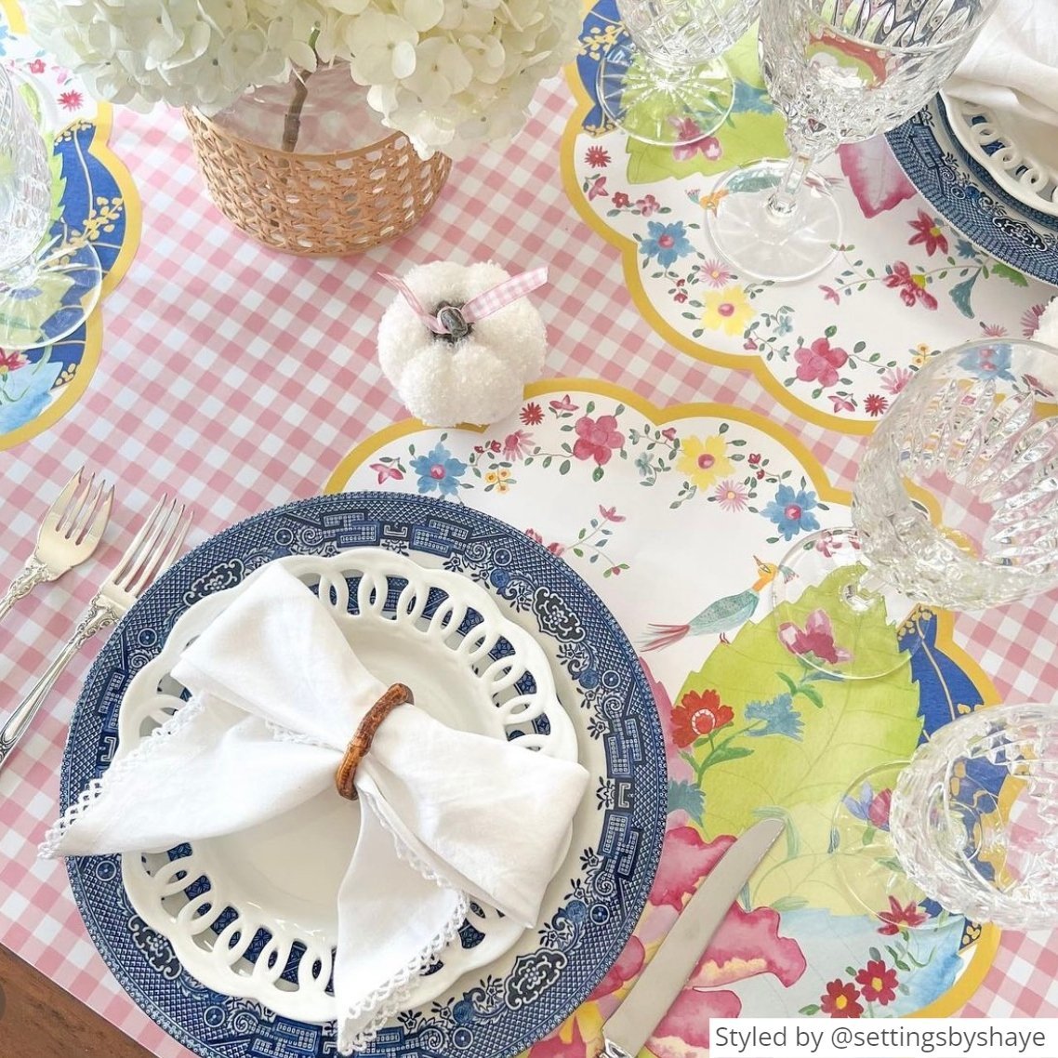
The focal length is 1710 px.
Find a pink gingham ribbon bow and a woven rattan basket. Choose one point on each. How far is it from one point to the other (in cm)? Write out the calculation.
Pink gingham ribbon bow: pixel (474, 306), depth ≈ 80.5 cm
Woven rattan basket: pixel (317, 191), depth ≈ 81.3 cm
Difference in the image plane ≈ 9.3 cm
Depth difference = 81.3 − 80.5 = 0.8 cm
Distance = √(difference in the image plane² + depth difference²) = √(9.3² + 0.8²) = 9.3 cm
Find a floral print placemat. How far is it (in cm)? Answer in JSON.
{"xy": [725, 692], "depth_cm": 82.0}
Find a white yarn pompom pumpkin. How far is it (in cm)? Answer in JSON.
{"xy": [468, 359], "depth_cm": 80.2}
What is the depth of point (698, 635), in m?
0.829
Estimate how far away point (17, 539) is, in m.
0.832
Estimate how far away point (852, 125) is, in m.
0.791
